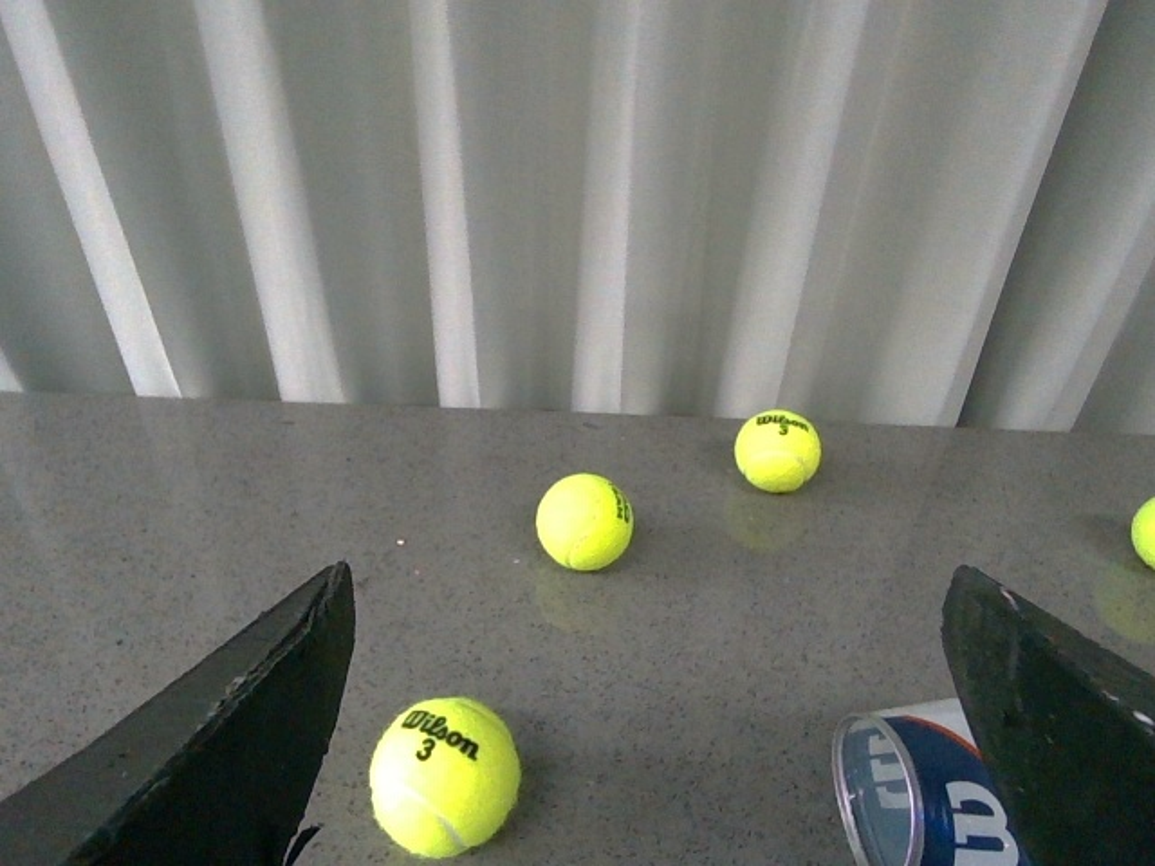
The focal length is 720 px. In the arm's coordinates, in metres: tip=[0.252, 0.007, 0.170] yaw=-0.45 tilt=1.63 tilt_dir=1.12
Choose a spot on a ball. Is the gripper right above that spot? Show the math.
Ball: pixel (446, 767)
Going straight down, the gripper lands: below the image
Gap right in the image ≈ -0.059 m
Gap up in the image ≈ 0.131 m
Image right, in the arm's axes = (cos(yaw), sin(yaw)) = (cos(-0.45), sin(-0.45)) = (0.900, -0.435)
Image up, in the arm's axes = (-sin(yaw), cos(yaw)) = (0.435, 0.900)
Move = gap right × image right + gap up × image up = -0.059 × (0.900, -0.435) + 0.131 × (0.435, 0.900) = (0.004, 0.144) m
Goal = tip + move = (0.252, 0.007) + (0.004, 0.144) = (0.256, 0.151) m
Length of the move = √(0.004² + 0.144²) = 0.144 m
Lined up (within 0.02 m)? 0.144 ≥ 0.02, so no
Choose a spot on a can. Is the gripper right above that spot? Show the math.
Can: pixel (896, 798)
Going straight down, the gripper lands: below the image
Gap right in the image ≈ 0.131 m
Gap up in the image ≈ 0.120 m
Image right, in the arm's axes = (cos(yaw), sin(yaw)) = (cos(-0.45), sin(-0.45)) = (0.900, -0.435)
Image up, in the arm's axes = (-sin(yaw), cos(yaw)) = (0.435, 0.900)
Move = gap right × image right + gap up × image up = 0.131 × (0.900, -0.435) + 0.120 × (0.435, 0.900) = (0.170, 0.051) m
Goal = tip + move = (0.252, 0.007) + (0.170, 0.051) = (0.422, 0.058) m
Length of the move = √(0.170² + 0.051²) = 0.177 m
Lined up (within 0.02 m)? 0.177 ≥ 0.02, so no
